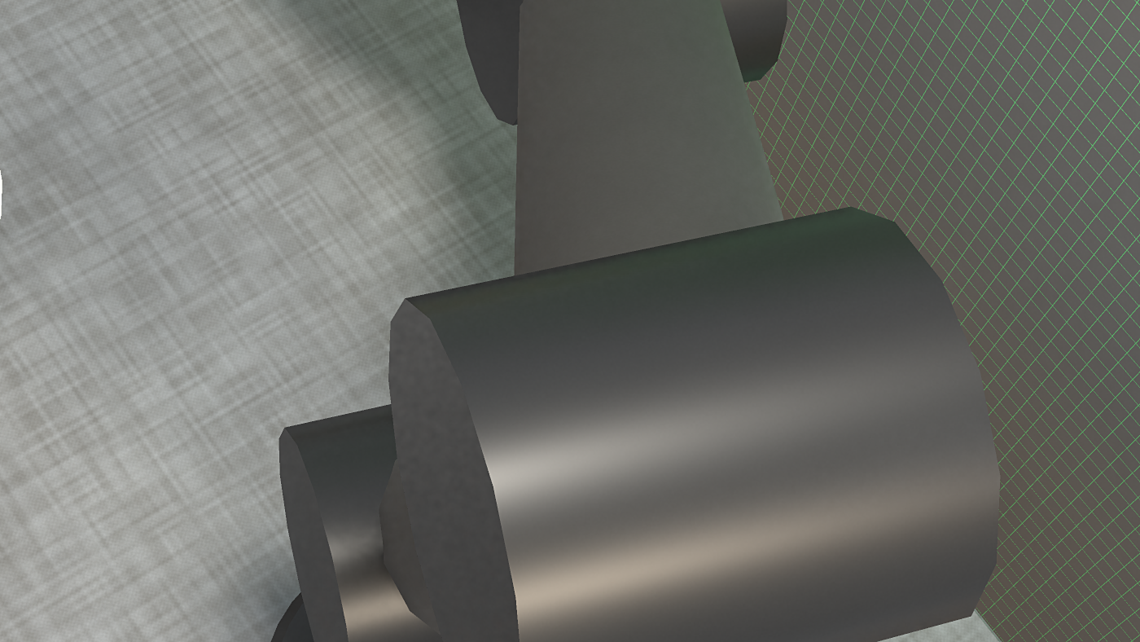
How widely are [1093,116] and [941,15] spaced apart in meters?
0.074

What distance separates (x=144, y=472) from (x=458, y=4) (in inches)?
8.36

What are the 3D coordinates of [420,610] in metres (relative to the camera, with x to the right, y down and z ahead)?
(-0.038, 0.074, 0.521)

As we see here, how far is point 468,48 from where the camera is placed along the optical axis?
712mm

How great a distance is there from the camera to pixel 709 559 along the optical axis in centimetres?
34.4

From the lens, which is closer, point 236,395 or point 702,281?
point 702,281

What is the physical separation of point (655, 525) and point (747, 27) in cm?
35.2

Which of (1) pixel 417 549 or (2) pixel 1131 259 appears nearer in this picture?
(1) pixel 417 549

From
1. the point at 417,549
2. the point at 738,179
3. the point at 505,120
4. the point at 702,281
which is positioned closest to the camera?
the point at 702,281

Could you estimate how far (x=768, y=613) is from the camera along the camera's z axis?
0.354 m

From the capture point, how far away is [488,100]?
0.701m

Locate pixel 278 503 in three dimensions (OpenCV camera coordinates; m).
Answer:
(-0.109, 0.068, 0.768)

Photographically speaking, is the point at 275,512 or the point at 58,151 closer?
the point at 275,512

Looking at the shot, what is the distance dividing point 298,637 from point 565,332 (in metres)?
0.386

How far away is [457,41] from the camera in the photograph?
0.874 meters

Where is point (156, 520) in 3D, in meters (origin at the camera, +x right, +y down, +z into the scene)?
(-0.153, 0.074, 0.758)

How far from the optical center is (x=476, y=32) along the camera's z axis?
69.7cm

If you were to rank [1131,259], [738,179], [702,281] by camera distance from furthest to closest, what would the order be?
[1131,259] > [738,179] > [702,281]

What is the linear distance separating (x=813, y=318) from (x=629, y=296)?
32 mm

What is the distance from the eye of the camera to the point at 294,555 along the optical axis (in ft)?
1.983

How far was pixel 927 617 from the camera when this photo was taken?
1.231ft

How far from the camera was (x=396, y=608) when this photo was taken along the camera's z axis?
533 millimetres

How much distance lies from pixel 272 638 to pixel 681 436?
400mm
